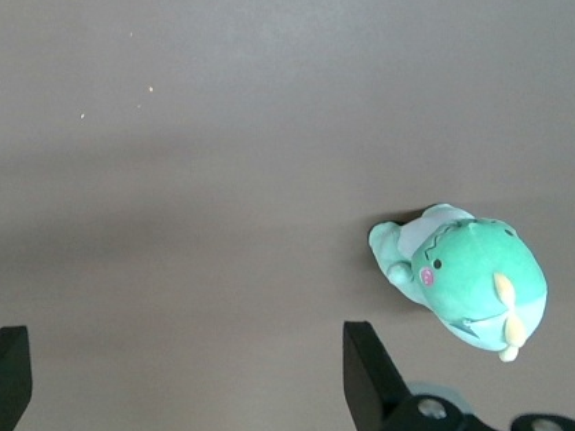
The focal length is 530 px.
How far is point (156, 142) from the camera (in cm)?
59.1
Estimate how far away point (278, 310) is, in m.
0.620
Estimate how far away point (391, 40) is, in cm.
58.0
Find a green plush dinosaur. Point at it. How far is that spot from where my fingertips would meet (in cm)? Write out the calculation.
Where the fingertips would meet: pixel (187, 333), depth: about 16.4 cm
Green plush dinosaur: pixel (461, 265), depth: about 44.4 cm
Forward = object depth - fingertip depth = 44.4 - 16.4 = 28.0 cm
Right of the fingertips: about 21.2 cm
Down from the fingertips: about 4.5 cm
Straight-line distance = sqrt(forward^2 + right^2 + down^2) = sqrt(28.0^2 + 21.2^2 + 4.5^2) = 35.4 cm
